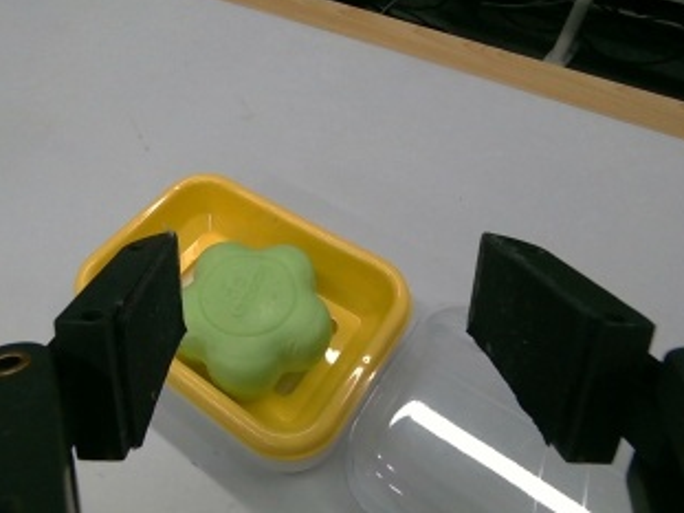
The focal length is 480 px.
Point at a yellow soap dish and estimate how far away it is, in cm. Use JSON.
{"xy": [372, 302], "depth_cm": 21.1}
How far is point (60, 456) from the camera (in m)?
0.051
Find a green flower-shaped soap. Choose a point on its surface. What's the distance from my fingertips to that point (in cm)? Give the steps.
Where the fingertips would meet: at (323, 276), depth: about 11.2 cm
Green flower-shaped soap: at (258, 320), depth: about 17.8 cm
Forward = object depth - fingertip depth = 17.8 - 11.2 = 6.6 cm
Right of the fingertips: about -1.9 cm
Down from the fingertips: about 2.0 cm
Straight-line distance = sqrt(forward^2 + right^2 + down^2) = sqrt(6.6^2 + (-1.9)^2 + 2.0^2) = 7.2 cm
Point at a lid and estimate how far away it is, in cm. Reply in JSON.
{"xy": [449, 452], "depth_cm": 19.0}
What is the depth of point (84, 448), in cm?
7.1
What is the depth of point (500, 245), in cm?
9.2
